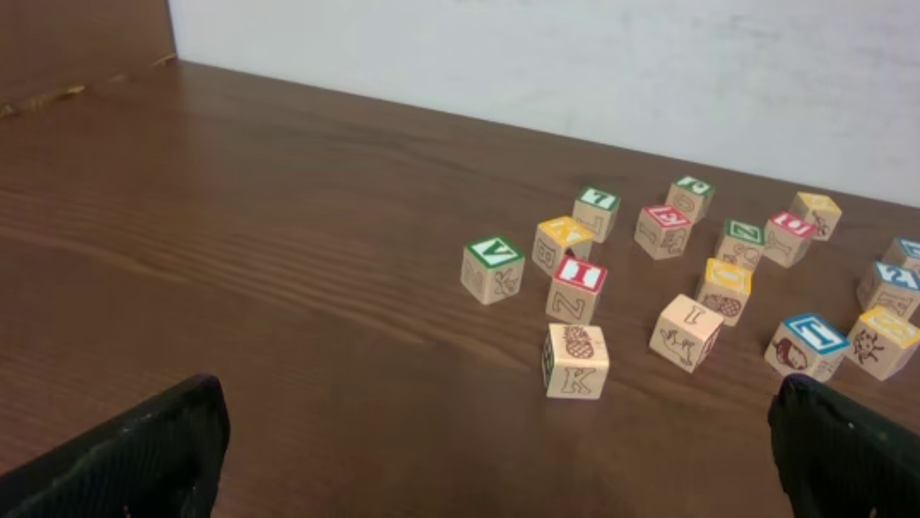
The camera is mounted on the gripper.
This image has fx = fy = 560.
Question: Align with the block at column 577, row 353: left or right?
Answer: right

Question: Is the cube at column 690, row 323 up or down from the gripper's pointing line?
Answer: down

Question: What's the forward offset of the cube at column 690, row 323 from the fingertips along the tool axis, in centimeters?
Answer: 19.6 cm

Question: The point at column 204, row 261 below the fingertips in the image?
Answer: no

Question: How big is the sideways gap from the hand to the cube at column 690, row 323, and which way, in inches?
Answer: 4.6 in right

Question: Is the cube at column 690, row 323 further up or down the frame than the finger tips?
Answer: up

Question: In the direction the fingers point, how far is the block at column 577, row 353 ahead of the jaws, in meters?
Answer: 0.163 m

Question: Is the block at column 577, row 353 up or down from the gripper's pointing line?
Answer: down

